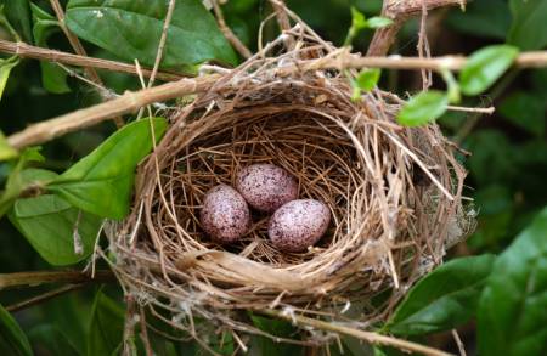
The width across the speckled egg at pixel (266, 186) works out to 16 millimeters.
